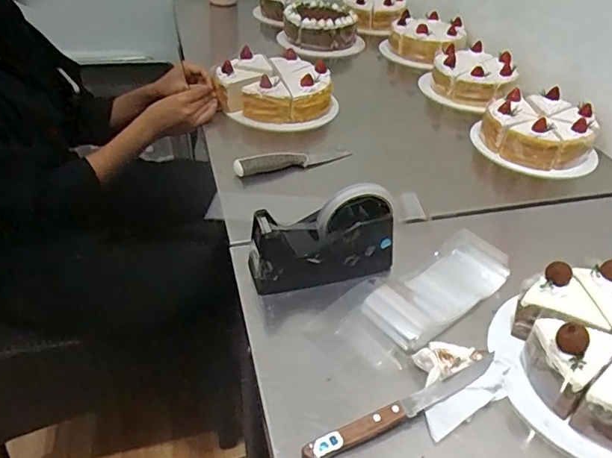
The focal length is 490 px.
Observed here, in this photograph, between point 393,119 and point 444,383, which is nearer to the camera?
point 444,383

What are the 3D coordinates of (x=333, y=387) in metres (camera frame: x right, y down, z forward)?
(0.026, 0.147, 0.454)

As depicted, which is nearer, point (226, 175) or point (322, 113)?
point (226, 175)

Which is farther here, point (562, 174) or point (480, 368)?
point (562, 174)

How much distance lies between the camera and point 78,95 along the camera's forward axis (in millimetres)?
894

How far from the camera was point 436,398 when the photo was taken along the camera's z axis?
42.8cm

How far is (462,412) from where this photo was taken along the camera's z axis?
1.391 feet

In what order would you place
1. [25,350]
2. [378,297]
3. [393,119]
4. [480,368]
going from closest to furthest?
1. [480,368]
2. [378,297]
3. [25,350]
4. [393,119]

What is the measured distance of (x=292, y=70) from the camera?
2.847ft

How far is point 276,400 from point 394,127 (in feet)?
2.269

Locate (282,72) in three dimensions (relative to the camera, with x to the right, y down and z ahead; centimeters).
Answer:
(-4.0, -27.5, 86.9)

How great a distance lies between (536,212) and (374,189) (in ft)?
1.078

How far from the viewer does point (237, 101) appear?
2.661 feet

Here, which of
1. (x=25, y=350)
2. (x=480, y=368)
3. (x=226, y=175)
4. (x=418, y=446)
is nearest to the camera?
(x=418, y=446)

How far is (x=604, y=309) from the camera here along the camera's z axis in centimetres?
46.0

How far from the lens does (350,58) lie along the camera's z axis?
1.119 metres

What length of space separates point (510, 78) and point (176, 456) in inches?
41.23

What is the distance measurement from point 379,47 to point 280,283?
0.820 meters

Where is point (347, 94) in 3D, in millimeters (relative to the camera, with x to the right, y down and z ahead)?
(98, -313, 1135)

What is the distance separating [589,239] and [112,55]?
3.846ft

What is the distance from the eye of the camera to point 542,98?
0.833 metres

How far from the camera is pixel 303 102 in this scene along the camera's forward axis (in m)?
0.799

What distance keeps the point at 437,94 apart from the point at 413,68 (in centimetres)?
15.7
